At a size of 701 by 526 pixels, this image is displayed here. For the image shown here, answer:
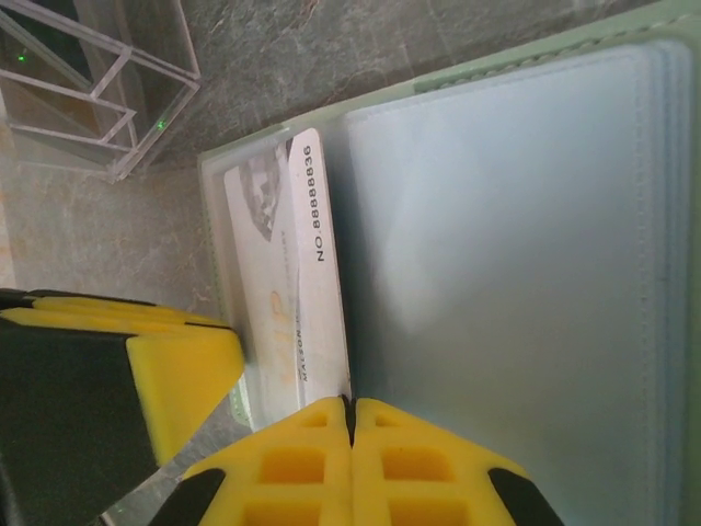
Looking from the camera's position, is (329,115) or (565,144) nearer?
(565,144)

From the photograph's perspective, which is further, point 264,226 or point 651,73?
point 264,226

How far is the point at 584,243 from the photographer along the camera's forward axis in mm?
76

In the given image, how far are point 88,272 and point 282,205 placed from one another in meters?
0.250

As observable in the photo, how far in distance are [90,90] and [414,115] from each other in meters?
0.118

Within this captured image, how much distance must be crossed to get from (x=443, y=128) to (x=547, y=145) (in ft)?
0.070

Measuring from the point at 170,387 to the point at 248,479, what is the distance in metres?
0.062

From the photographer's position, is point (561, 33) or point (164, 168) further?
point (164, 168)

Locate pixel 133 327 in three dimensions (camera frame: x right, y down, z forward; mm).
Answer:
(-63, 19, 122)

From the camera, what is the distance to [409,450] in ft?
0.228

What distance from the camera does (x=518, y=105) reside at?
0.081m

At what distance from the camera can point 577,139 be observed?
0.075m

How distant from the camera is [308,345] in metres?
0.107

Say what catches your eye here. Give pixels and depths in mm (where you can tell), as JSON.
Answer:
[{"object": "whitish VIP credit card", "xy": [287, 264], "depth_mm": 108}, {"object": "clear acrylic box", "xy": [99, 99]}]

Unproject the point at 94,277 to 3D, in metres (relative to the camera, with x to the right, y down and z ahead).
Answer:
(-0.173, 0.012, 0.283)

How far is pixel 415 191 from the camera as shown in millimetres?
95

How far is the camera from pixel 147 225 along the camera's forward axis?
20.9 centimetres

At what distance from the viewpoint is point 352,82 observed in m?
0.108
